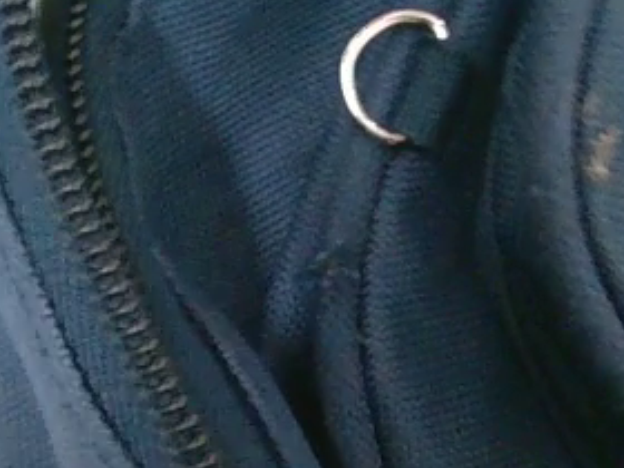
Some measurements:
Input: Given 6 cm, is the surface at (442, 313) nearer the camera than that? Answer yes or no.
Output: No
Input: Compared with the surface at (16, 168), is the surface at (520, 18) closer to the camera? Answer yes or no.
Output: No
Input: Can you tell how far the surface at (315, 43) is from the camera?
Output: Approximately 9.7 cm
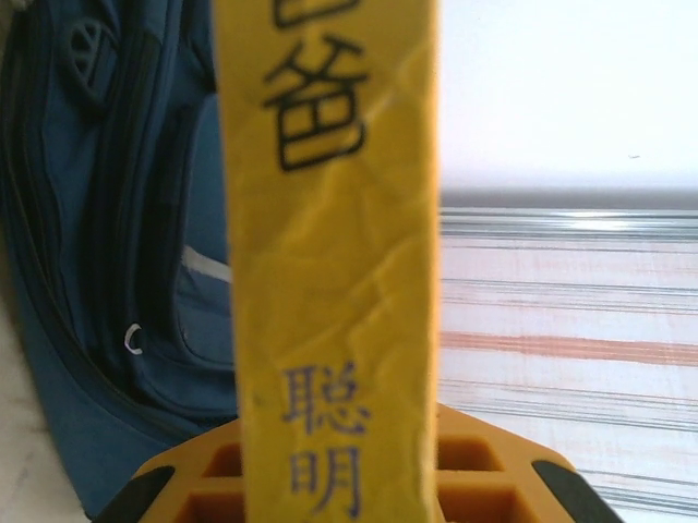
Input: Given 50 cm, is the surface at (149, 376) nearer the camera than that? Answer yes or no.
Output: Yes
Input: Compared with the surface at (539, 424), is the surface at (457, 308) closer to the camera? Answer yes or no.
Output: No
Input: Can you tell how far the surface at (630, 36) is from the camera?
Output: Approximately 53.9 cm
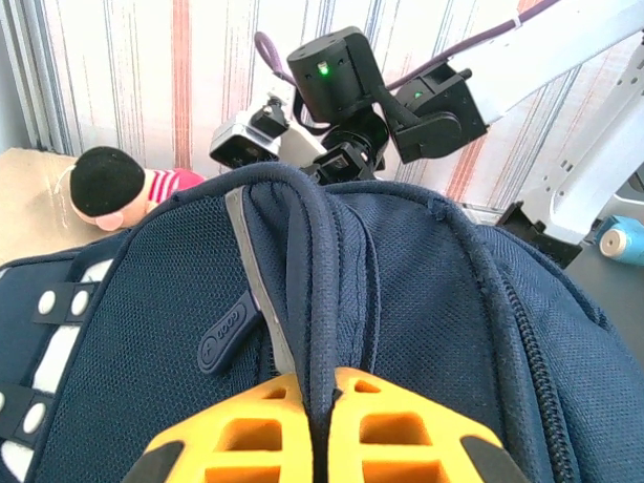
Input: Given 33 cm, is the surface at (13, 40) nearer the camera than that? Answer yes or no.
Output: No
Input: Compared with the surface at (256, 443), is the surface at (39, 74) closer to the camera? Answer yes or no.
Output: No
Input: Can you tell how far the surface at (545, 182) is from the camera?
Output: Approximately 45.2 cm
